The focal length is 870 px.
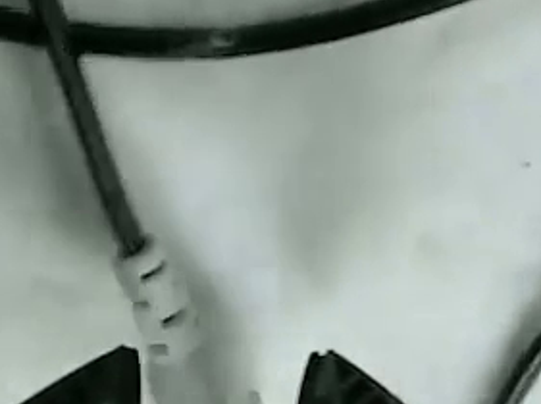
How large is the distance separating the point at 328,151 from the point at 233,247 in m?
0.021

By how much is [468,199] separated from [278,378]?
42 millimetres

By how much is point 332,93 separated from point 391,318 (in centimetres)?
3.9

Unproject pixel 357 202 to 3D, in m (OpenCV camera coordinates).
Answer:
(0.013, 0.000, 0.133)

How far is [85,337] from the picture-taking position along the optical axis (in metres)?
0.139

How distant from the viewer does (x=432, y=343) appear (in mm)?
143

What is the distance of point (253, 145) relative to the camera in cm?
12.9

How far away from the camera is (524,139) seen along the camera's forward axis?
131mm

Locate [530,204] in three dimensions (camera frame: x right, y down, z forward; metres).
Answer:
(0.038, 0.001, 0.135)

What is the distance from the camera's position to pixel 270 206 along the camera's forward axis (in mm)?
132

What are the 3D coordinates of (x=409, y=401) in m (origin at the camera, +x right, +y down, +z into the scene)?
(0.023, 0.033, 0.148)

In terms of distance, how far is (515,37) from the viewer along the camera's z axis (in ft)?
0.409

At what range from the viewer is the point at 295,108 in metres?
0.127

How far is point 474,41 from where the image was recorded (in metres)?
0.125

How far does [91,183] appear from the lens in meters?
0.129

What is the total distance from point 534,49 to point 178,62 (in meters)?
0.049
